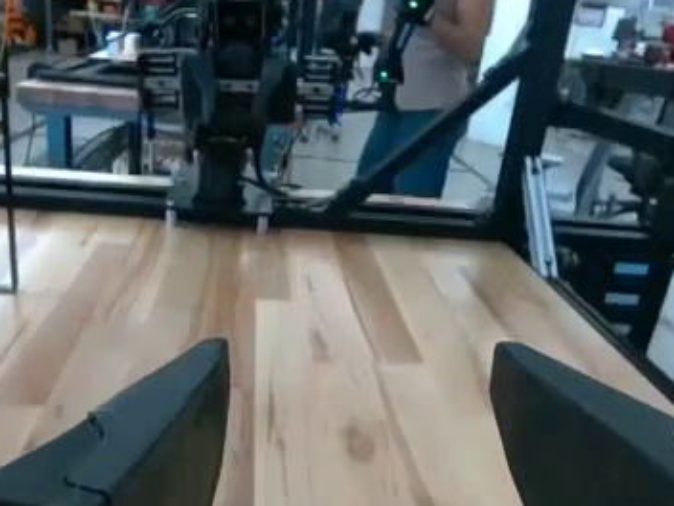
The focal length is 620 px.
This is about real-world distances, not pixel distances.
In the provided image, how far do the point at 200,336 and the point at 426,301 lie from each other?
8.83 inches

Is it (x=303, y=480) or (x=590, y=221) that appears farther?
(x=590, y=221)

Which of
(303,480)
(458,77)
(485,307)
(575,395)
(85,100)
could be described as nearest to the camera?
(575,395)

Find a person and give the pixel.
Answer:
[445, 10]

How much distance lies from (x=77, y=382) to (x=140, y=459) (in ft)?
1.25

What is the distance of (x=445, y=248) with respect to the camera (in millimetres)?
748

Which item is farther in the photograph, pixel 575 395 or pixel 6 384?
pixel 6 384

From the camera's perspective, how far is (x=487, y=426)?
1.375ft

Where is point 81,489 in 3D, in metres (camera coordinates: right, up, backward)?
(-0.024, -0.022, -0.057)

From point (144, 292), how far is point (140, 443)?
1.633ft

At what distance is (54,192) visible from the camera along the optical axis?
0.72 meters

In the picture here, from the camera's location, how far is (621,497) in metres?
0.07

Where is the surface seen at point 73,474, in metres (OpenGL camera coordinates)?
(-0.026, -0.022, -0.060)

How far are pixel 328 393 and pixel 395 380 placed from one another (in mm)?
56

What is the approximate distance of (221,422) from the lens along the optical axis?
0.10 meters

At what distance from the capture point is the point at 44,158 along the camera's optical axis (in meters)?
1.74

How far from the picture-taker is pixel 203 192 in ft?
2.39

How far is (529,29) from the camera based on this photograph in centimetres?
69.6
